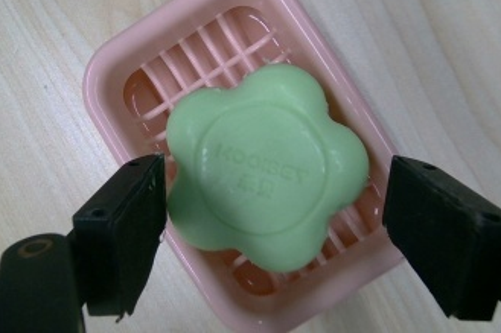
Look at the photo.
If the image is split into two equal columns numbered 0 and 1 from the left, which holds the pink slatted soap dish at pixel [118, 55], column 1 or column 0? column 0
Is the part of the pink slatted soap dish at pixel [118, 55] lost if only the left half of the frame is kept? no
